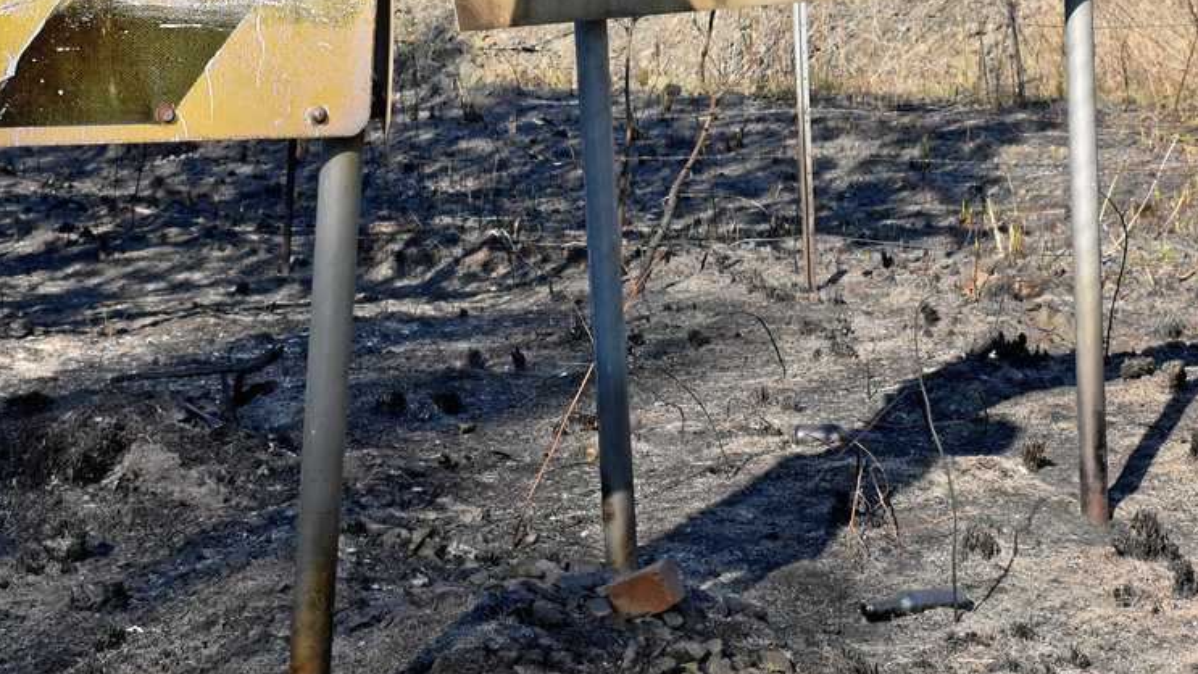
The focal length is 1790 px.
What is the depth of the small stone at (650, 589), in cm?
367.4
